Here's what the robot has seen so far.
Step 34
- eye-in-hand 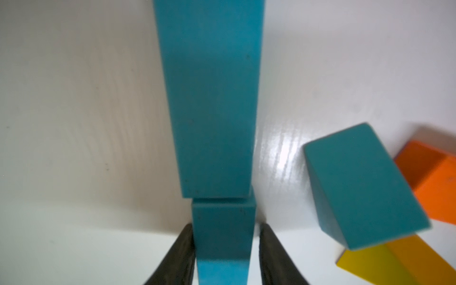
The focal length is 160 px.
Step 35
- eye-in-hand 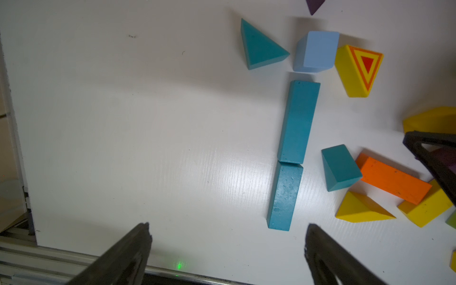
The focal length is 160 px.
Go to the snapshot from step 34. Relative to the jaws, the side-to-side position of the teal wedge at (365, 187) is 56 millimetres right.
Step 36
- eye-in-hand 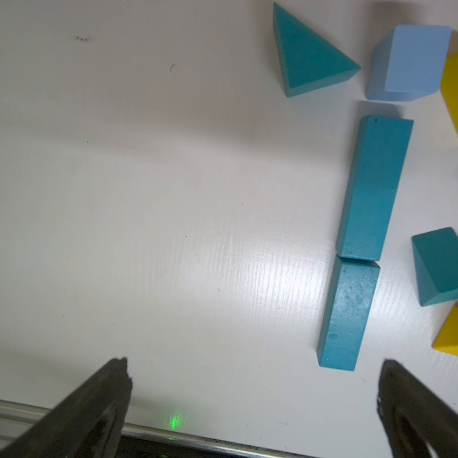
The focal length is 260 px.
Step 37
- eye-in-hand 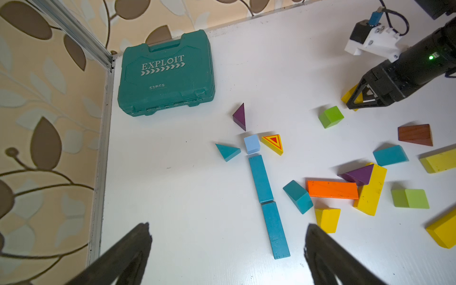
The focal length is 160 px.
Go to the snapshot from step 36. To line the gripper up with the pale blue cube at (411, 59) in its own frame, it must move 102 millimetres up.
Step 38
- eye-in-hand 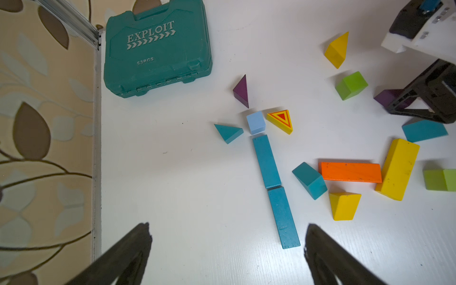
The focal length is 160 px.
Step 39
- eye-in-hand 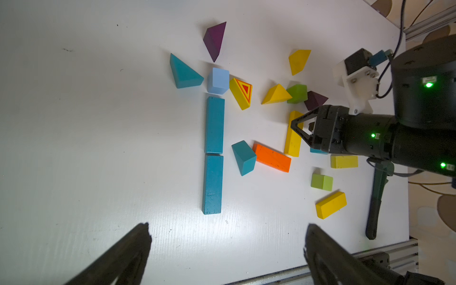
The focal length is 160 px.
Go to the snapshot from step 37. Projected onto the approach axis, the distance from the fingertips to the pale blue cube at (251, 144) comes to 241 millimetres.
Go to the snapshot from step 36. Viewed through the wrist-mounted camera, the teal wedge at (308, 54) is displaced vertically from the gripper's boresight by 104 millimetres up.
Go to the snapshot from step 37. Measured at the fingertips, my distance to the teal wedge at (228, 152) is 252 millimetres.
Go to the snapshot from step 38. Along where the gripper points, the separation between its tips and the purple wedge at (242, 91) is 261 millimetres.
